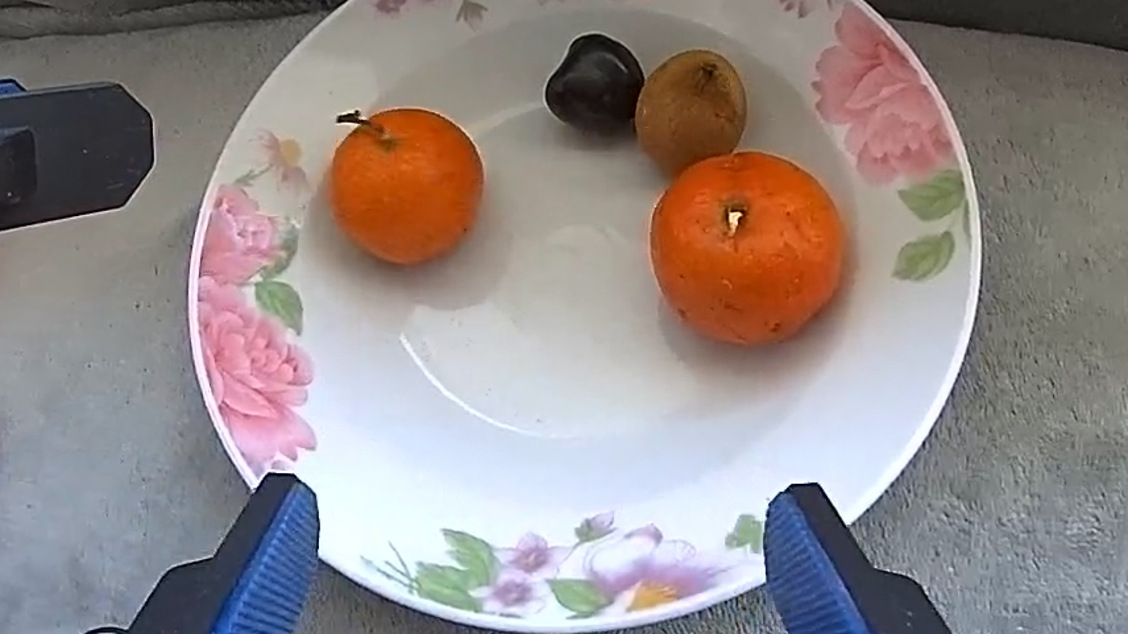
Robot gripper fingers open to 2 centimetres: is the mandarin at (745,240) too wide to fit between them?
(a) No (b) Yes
b
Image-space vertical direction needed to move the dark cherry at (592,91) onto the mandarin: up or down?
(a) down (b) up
a
